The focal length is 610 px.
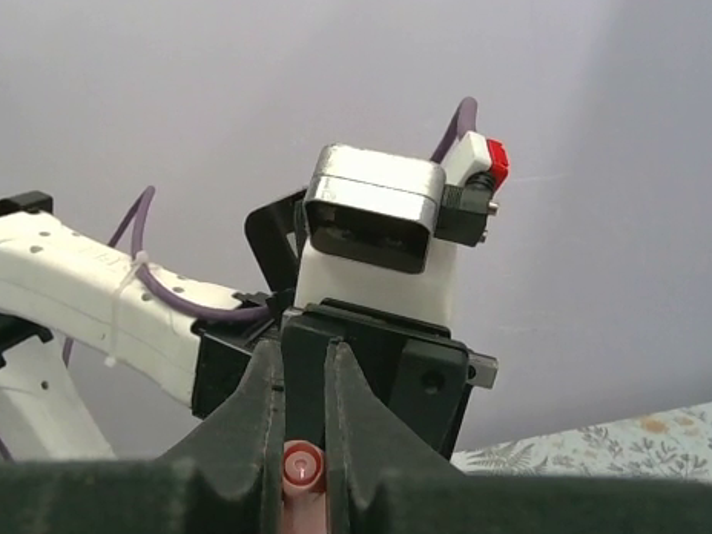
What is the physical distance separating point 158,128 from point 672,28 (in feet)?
1.968

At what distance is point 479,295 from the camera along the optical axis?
0.778 meters

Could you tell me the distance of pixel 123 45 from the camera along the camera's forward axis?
2.079 feet

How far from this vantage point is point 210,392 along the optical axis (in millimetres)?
327

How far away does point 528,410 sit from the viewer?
829 millimetres

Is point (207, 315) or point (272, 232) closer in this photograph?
point (272, 232)

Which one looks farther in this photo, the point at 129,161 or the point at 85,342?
the point at 129,161

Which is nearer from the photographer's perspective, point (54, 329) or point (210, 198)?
point (54, 329)

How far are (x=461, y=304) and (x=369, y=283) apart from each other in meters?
0.582

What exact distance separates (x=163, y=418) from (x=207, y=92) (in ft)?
1.376

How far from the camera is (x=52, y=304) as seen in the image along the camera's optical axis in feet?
1.196

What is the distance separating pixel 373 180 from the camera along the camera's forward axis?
0.186 metres

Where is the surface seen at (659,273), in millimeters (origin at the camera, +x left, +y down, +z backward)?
(-391, 9, -803)

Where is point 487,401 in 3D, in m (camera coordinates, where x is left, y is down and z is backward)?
(-0.175, 0.181, -0.819)

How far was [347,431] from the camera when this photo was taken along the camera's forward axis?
0.294 feet

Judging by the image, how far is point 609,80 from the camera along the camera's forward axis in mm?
728

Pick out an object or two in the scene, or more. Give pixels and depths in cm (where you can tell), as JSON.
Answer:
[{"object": "white tie", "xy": [117, 301]}, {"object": "red cap", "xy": [499, 164], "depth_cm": 22.3}]

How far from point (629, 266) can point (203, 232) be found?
0.540 m
